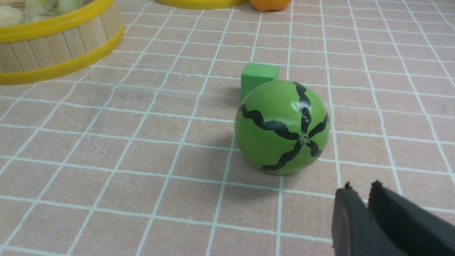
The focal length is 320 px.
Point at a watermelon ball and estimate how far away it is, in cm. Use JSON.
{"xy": [282, 127], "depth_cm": 23.5}
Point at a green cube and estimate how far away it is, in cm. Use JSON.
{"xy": [260, 74], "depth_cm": 32.9}
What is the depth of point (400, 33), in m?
0.47
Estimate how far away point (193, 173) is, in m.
0.29
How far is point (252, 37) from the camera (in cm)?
46.7
